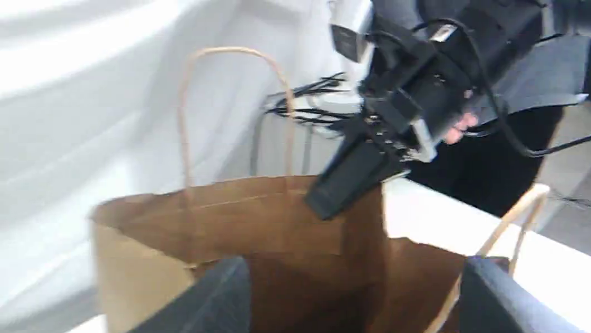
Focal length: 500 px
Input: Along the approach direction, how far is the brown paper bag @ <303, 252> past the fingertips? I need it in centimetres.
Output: Roughly 25.7 centimeters
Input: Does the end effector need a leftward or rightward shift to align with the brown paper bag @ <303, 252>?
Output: Left
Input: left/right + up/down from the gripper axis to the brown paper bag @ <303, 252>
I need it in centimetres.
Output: Left: 3.8 centimeters, down: 13.2 centimeters
